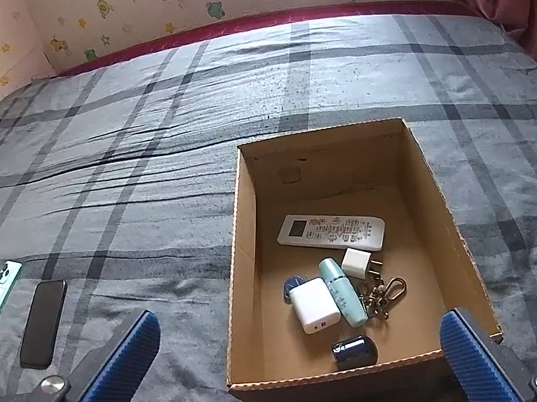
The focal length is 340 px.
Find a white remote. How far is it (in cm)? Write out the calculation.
Pixel: (331, 232)
Edges: (279, 233), (384, 236)
Size in pixels = sqrt((384 - 279)^2 + (236 - 233)^2) = 105 px
Actual size ≈ 13.7 cm
Depth = focal length * actual size / size in pixels = 340 * 13.7 / 105 = 44.4 cm
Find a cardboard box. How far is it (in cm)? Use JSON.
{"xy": [243, 274], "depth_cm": 32.1}
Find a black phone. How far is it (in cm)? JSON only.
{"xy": [44, 323], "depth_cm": 39.8}
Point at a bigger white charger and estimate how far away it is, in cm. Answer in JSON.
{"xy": [315, 304], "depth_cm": 35.7}
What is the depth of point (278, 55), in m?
0.832
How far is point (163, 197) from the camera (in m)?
0.553
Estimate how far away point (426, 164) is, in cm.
34.9
